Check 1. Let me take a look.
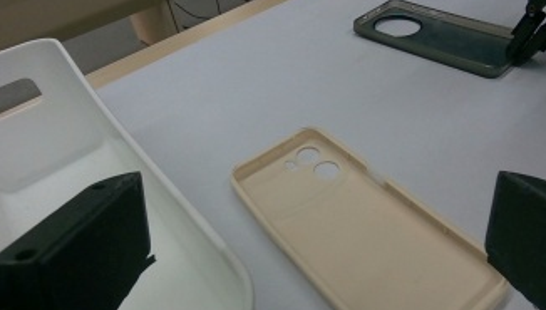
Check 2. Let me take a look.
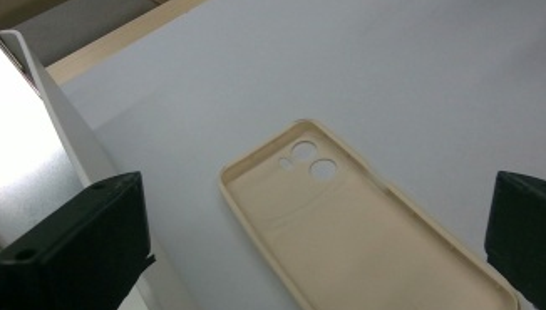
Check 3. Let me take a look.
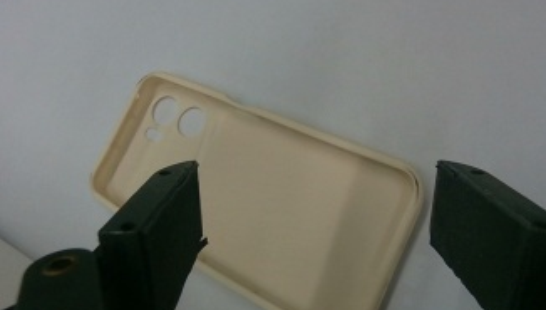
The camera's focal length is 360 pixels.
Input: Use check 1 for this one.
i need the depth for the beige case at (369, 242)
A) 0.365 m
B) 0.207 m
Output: B) 0.207 m
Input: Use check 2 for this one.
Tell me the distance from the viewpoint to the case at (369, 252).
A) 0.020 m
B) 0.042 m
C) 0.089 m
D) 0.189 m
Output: D) 0.189 m
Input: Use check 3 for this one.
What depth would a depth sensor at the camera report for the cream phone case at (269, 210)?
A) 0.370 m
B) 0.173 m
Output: B) 0.173 m
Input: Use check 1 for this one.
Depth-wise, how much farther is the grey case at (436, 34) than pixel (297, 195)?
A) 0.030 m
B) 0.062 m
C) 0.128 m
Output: C) 0.128 m
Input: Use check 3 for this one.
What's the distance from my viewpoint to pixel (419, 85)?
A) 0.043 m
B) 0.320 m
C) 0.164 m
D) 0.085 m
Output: C) 0.164 m
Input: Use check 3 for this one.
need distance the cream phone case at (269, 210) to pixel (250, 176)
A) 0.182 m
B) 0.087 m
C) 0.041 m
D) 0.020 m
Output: D) 0.020 m
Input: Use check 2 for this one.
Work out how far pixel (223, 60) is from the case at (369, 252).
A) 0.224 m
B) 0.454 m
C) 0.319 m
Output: A) 0.224 m
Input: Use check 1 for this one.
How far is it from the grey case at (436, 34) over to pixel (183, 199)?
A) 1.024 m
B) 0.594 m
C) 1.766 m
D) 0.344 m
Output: D) 0.344 m
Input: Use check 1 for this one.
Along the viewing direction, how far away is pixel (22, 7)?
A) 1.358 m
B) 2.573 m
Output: A) 1.358 m
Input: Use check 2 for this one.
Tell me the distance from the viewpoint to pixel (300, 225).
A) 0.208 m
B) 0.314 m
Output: A) 0.208 m
